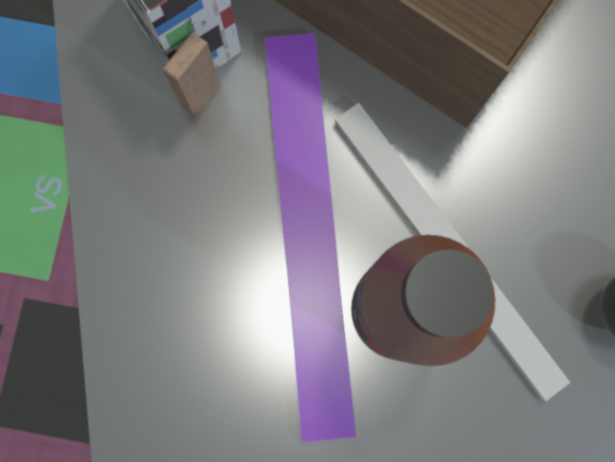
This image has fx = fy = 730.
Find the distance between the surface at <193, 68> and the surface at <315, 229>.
Approximately 100 mm.

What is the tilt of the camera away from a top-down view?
Approximately 9 deg.

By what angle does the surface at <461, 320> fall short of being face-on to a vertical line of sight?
Approximately 0 deg.

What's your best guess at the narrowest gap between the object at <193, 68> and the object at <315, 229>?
Approximately 26 mm.

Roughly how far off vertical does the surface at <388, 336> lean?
Approximately 28 deg.

